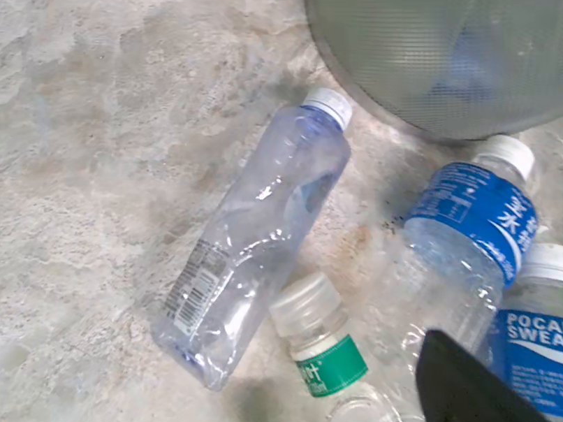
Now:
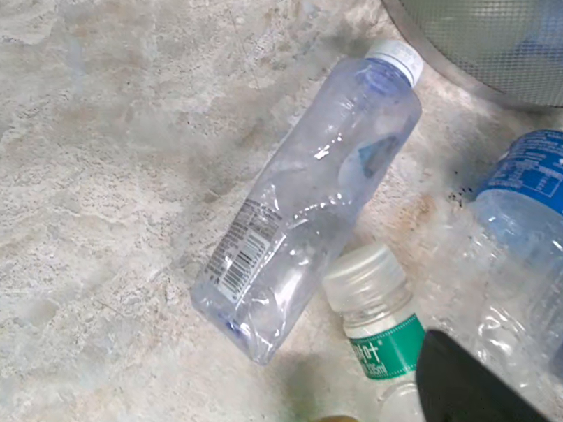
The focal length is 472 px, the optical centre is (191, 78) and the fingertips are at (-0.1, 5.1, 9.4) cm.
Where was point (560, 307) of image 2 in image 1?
[471, 319]
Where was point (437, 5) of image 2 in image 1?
[362, 56]
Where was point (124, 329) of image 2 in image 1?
[92, 368]
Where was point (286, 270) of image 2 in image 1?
[234, 302]
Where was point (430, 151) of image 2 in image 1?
[365, 185]
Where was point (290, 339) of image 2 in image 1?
[243, 365]
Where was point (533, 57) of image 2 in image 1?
[446, 98]
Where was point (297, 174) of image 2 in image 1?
[245, 213]
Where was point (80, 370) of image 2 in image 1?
[51, 410]
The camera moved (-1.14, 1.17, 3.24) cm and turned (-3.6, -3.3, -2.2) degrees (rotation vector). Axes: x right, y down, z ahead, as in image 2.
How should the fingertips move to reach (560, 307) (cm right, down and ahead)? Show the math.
Match in image 1: (471, 319)
Lens distortion: small
With the camera's turn undone = (471, 319) rotated by (3.6, 3.3, 2.2) degrees = (491, 301)
Parallax in x = 491 − 560 = -69 px
Pixels from centre = 491 − 191 = 300 px
Depth = (focal length × move right − pixels from centre × move ahead) / parallax = (472 × (-1.14) − 300 × 3.24) / (-69) = (-538.08 − 972) / (-69) = -1510.08 / (-69) = 21.9 cm
Right of the camera ≈ 17.2 cm
Down from the camera ≈ 9.9 cm
Offset = (right, down, depth) − fingertips = (17.2, 9.9, 21.9) − (-0.1, 5.1, 9.4) = (17.3, 4.8, 12.5) cm
Is that point where the fingertips would close? no
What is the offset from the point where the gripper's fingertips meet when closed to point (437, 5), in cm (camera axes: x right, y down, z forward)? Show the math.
Match in image 1: (362, 56)
Lens distortion: small
With the camera's turn undone = (362, 56) rotated by (3.6, 3.3, 2.2) degrees = (396, 33)
Parallax in x = 396 − 437 = -41 px
Pixels from centre = 396 − 191 = 205 px
Depth = (focal length × move right − pixels from centre × move ahead) / parallax = (472 × (-1.14) − 205 × 3.24) / (-41) = (-538.08 − 664.2) / (-41) = -1202.28 / (-41) = 29.3 cm
Right of the camera ≈ 15.4 cm
Down from the camera ≈ -4.2 cm
Offset = (right, down, depth) − fingertips = (15.4, -4.2, 29.3) − (-0.1, 5.1, 9.4) = (15.5, -9.3, 19.9) cm
Is that point where the fingertips would close? no
